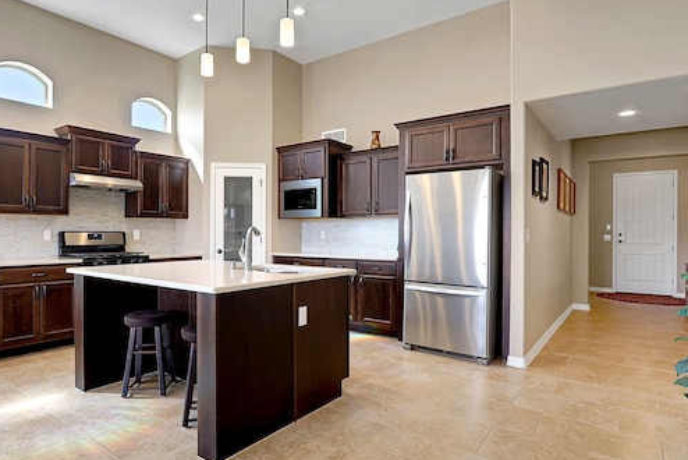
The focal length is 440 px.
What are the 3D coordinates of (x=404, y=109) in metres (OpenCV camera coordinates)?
(0.73, -1.49, 5.51)

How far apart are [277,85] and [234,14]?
1170mm

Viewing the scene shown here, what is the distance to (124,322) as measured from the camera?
309cm

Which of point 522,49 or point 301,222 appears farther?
point 301,222

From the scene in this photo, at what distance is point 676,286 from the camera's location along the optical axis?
8.20 meters

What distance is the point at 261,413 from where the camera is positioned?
2.45 m

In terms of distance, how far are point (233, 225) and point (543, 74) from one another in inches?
153

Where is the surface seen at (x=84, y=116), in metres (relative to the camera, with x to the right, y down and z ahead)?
(-3.06, -1.33, 4.92)

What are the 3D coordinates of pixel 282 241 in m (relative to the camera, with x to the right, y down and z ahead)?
(-0.87, 0.16, 5.93)

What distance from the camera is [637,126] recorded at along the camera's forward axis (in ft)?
15.9

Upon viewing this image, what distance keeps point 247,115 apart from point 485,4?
3077 millimetres

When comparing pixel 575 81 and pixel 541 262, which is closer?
pixel 575 81

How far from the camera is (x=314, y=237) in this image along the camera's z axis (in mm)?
6156

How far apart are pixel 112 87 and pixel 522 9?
459 centimetres

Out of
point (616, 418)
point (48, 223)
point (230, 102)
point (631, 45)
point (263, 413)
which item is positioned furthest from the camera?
point (230, 102)

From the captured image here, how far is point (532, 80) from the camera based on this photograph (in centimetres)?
390

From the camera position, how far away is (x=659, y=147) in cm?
699

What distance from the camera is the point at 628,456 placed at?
2434 millimetres

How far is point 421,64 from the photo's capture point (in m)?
5.40

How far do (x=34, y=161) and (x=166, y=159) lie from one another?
1.53 meters

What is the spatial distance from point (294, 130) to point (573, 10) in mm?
3582

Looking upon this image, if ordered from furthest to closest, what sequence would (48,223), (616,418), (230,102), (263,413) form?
1. (230,102)
2. (48,223)
3. (616,418)
4. (263,413)

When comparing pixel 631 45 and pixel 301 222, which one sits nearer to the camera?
pixel 631 45
